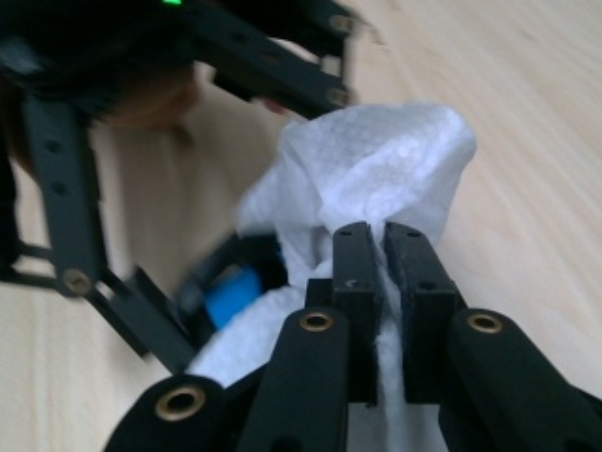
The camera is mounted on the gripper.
If you measured from the camera, how much farther would the point at (4,360) be than the point at (44,125) in centimeters? 4.2 centimetres.
Say how far the point at (518,353) is from the point at (335,270). [centimeters] 3.4 centimetres.
I want to know how far the point at (130,208) is from the camera. [centimeters] 17.8 centimetres.
Where along the depth axis is the point at (72,287), counting from the camera in centimeters? 10.9 centimetres.
As seen in the photo, which lies farther from the camera: the point at (335,270) or the point at (554,162)? The point at (554,162).
What's the straight distance from the point at (4,360) over to the point at (72,287) in centimeters? 6.4 centimetres.
Could you estimate how far the point at (518,353) is from the camera in centimeters? 5.7 centimetres.
